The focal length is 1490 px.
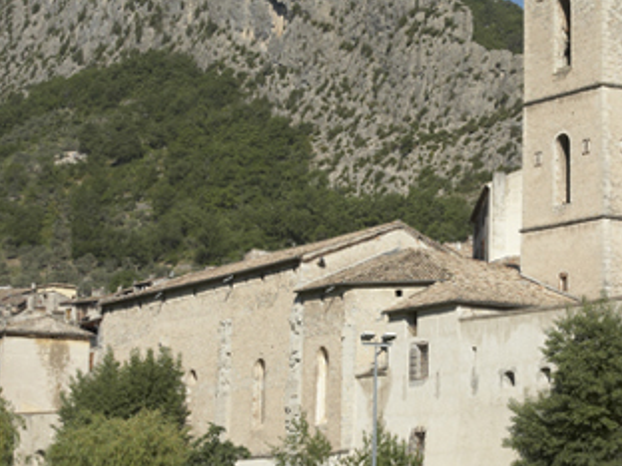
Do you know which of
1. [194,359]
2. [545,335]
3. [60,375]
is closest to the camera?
[545,335]

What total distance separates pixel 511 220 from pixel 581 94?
45.5 feet

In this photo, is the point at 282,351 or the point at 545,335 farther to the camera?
the point at 282,351

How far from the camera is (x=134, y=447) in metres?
50.1

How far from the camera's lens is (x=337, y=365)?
51224 mm

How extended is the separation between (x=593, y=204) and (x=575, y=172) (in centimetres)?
145

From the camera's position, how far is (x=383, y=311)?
4978 cm

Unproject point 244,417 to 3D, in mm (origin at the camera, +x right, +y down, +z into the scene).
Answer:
(-2538, 7104, 58066)

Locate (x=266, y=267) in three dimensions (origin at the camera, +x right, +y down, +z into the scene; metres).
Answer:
(-1.68, 1.33, 57.22)

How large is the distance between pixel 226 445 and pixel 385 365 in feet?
23.2

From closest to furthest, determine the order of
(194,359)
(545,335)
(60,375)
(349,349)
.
(545,335) < (349,349) < (194,359) < (60,375)

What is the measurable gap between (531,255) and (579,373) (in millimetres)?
12796

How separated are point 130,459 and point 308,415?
6598 millimetres

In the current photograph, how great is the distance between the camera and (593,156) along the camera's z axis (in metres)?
50.5

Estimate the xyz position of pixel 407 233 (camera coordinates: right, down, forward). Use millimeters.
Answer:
(3652, 38, 56180)

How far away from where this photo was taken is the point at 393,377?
4815 centimetres

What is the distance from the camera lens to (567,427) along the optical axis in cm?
4003

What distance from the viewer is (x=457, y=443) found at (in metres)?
45.5

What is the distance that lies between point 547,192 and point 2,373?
111ft

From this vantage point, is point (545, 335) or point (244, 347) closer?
point (545, 335)

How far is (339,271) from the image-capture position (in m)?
54.1

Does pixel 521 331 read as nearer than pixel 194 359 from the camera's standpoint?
Yes

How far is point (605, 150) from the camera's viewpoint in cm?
5010
